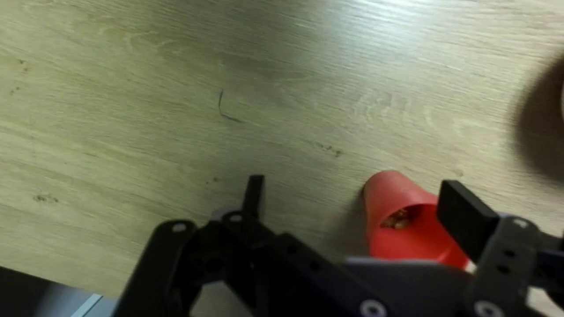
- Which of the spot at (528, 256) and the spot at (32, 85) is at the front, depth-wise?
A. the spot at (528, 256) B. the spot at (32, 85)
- A. the spot at (528, 256)
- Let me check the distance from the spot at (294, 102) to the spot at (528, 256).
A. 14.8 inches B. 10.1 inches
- B. 10.1 inches
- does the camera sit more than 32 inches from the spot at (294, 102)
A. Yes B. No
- B. No
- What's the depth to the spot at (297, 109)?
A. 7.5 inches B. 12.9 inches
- B. 12.9 inches
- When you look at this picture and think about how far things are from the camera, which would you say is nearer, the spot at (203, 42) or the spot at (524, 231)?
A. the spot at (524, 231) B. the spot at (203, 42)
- A. the spot at (524, 231)
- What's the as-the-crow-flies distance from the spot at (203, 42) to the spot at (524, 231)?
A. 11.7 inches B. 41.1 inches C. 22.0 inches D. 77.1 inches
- A. 11.7 inches
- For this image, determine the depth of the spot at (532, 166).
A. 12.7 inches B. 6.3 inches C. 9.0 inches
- A. 12.7 inches
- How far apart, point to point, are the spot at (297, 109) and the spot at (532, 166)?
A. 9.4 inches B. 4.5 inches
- A. 9.4 inches
